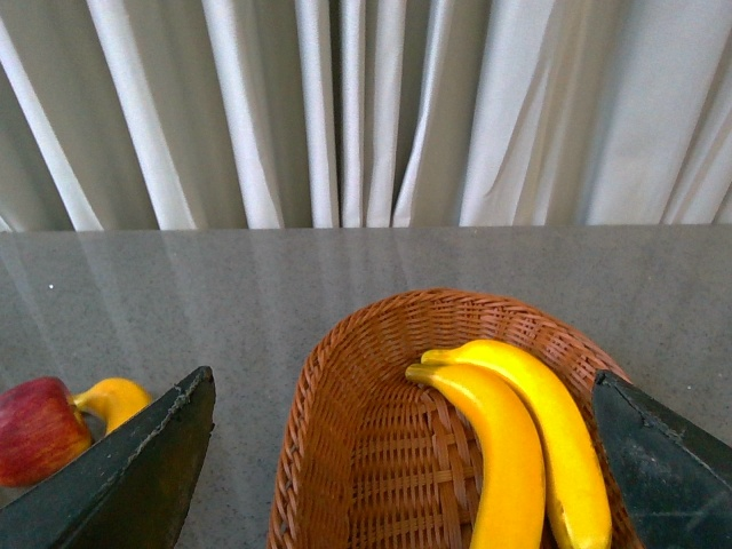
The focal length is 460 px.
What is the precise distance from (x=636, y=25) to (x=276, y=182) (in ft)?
1.61

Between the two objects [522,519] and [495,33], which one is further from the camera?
[495,33]

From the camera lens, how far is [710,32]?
503mm

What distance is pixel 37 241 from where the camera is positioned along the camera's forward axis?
2.187 feet

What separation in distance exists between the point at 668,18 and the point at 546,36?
5.54 inches

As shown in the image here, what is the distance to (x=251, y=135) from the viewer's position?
0.60 metres

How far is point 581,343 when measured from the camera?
35.9cm

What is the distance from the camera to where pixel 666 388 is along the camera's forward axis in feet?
1.33

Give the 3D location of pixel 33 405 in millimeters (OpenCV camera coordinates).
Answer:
(-232, 88, 314)

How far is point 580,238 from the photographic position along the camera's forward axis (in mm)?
648

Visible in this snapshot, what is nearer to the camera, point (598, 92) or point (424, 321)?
point (424, 321)

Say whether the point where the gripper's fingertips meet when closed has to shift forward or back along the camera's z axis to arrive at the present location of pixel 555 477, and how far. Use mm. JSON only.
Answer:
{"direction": "forward", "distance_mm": 184}

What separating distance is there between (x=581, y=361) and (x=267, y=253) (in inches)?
16.64

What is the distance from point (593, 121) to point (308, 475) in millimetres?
577

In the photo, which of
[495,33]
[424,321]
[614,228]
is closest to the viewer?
[424,321]

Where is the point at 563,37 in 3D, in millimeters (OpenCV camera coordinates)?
(224, -276, 513)

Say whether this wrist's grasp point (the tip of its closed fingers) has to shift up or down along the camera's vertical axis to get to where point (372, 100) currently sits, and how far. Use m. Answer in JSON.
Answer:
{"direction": "up", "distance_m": 0.250}

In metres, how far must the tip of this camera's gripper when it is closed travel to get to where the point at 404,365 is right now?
0.31

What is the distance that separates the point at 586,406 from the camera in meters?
0.34

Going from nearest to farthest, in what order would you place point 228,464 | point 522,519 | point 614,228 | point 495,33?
point 522,519 → point 228,464 → point 495,33 → point 614,228

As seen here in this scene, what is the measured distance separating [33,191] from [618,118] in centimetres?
83.2

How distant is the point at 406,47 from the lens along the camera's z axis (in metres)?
0.55

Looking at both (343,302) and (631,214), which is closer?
(343,302)

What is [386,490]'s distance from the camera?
312 millimetres

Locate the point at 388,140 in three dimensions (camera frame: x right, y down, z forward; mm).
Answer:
(29, -184, 599)

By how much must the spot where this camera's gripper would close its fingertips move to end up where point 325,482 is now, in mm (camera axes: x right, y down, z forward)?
(-34, 108, 193)

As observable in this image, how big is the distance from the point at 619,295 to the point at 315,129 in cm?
42.8
